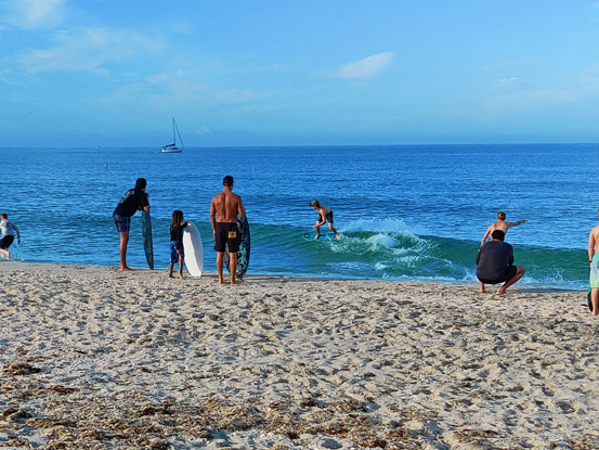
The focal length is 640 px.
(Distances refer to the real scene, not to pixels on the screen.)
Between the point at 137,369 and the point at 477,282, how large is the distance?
959 cm

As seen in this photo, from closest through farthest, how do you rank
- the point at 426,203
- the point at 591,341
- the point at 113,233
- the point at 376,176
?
the point at 591,341 < the point at 113,233 < the point at 426,203 < the point at 376,176

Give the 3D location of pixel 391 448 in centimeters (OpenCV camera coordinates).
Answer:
(61, 147, 425)

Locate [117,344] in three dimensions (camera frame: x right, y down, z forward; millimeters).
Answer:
(-1896, 1242, 6611)

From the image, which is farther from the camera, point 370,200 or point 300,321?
point 370,200

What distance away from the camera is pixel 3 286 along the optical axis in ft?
30.4

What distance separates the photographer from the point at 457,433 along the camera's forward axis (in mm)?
4536

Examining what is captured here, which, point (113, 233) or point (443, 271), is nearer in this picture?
point (443, 271)

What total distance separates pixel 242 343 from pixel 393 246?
12.1 meters

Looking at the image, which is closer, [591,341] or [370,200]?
[591,341]

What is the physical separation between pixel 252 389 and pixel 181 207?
3067 cm

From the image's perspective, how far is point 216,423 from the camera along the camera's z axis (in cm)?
457

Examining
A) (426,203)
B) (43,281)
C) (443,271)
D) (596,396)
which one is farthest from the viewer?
(426,203)

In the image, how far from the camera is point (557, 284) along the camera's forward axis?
44.7 ft

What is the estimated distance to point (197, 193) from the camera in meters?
44.4

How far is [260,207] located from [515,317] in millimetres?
25521

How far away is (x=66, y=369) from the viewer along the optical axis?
576 centimetres

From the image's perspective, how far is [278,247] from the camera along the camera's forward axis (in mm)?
18939

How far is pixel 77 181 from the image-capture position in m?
52.5

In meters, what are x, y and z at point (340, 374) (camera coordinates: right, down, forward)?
(0.37, 1.36, 5.84)

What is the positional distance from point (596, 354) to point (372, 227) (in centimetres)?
1434

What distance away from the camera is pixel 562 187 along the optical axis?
4487 cm

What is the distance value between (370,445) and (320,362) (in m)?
1.91
